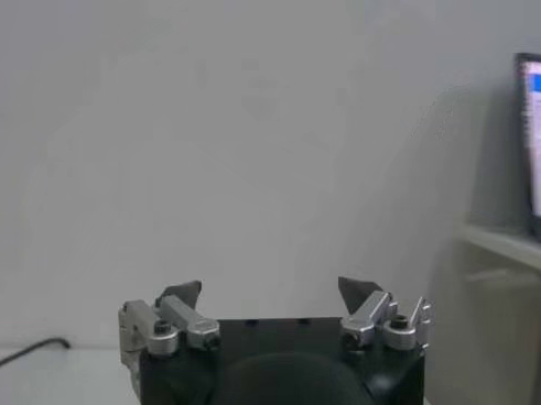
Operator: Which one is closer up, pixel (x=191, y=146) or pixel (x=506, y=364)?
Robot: Going with pixel (x=191, y=146).
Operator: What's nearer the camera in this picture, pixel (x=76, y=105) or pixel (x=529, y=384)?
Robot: Pixel (x=76, y=105) is closer.
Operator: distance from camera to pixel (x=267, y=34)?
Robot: Roughly 49.3 centimeters.
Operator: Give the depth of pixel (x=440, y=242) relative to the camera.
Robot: Looks like 56.8 centimeters.
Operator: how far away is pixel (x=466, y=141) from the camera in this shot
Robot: 55.0 centimeters or so.
